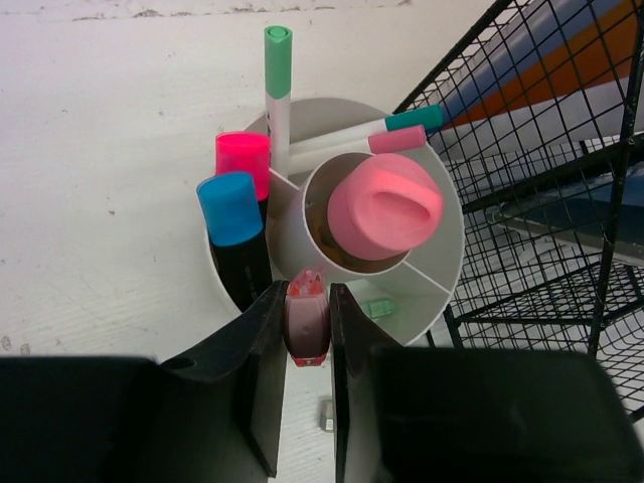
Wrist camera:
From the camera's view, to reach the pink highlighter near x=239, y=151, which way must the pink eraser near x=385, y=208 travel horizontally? left
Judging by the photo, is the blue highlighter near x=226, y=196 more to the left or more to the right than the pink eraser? left
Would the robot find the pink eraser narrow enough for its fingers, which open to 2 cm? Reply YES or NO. NO
